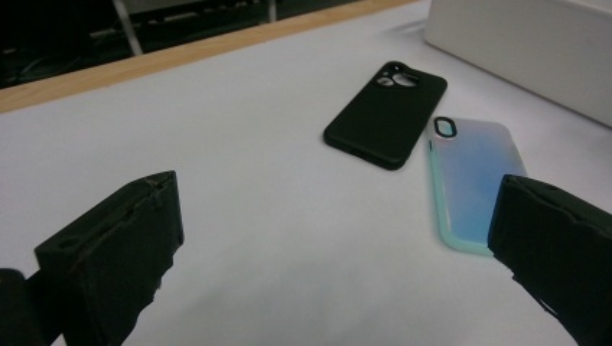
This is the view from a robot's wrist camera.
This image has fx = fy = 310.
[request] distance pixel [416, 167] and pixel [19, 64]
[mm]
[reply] 2026
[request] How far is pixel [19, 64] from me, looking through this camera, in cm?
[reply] 152.6
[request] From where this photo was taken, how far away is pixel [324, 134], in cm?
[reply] 28.4
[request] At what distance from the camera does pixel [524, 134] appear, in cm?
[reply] 30.3
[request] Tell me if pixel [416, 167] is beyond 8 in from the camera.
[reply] yes
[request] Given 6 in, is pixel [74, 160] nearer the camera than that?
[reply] no
